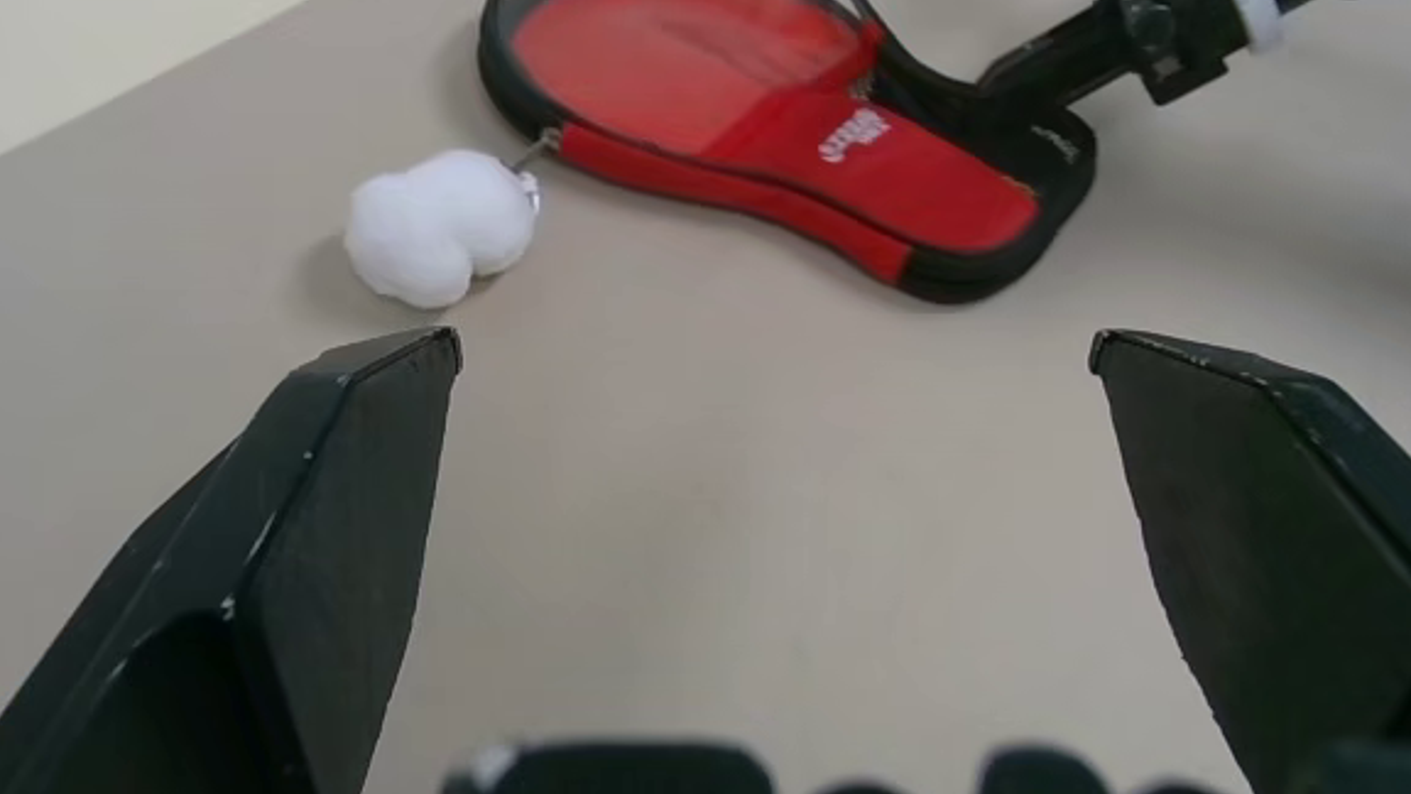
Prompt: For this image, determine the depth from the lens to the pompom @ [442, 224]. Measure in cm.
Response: about 29.7 cm

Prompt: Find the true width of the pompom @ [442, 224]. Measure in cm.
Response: about 4.2 cm

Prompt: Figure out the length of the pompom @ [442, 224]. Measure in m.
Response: about 0.060 m

